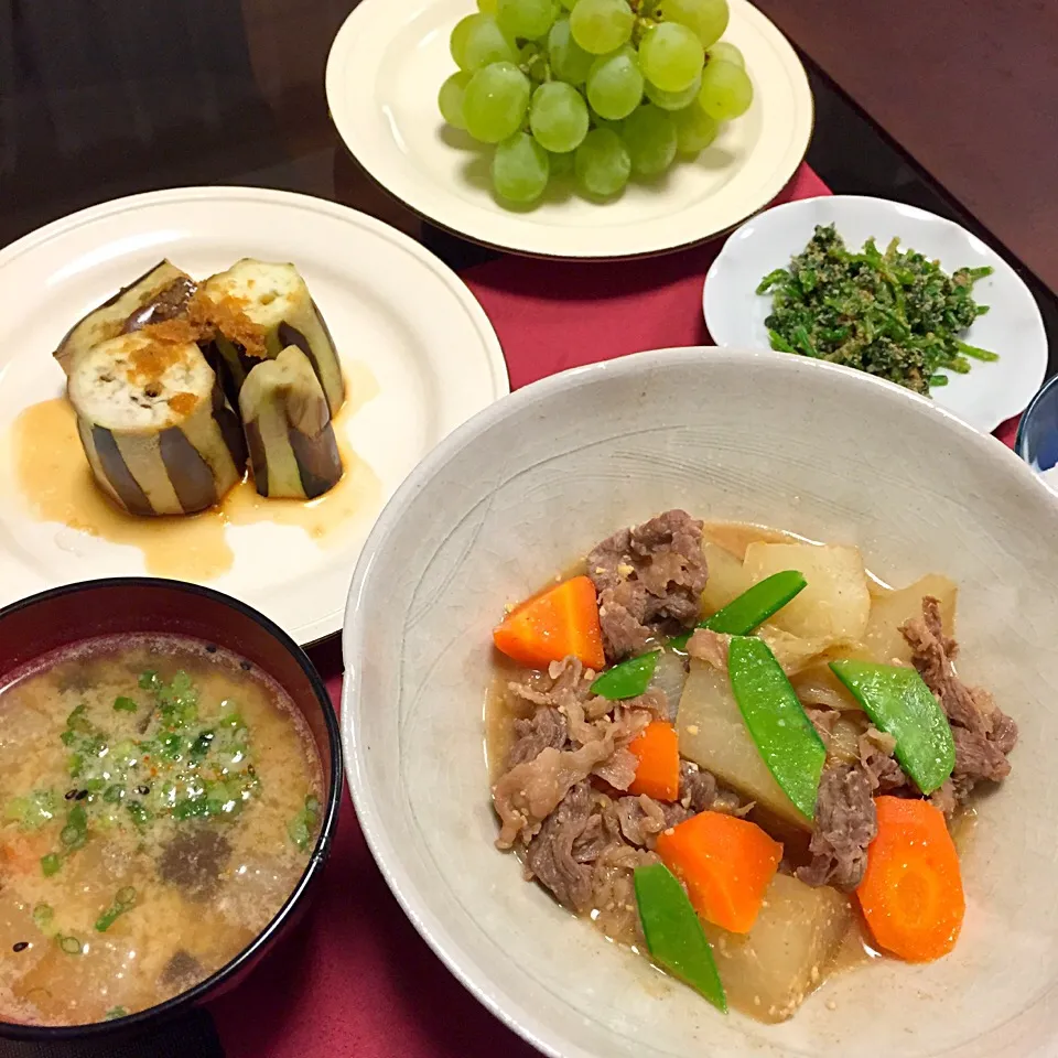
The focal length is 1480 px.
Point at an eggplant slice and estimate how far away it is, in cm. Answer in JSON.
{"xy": [154, 423], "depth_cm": 48.4}
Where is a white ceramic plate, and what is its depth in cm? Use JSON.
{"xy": [917, 235], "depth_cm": 58.3}
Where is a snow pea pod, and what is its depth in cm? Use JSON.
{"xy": [776, 720], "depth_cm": 39.9}
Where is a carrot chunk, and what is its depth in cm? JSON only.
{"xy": [911, 881], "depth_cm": 39.3}
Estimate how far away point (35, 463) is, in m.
0.514
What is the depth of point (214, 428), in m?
0.499
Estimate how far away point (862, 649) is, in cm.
42.4
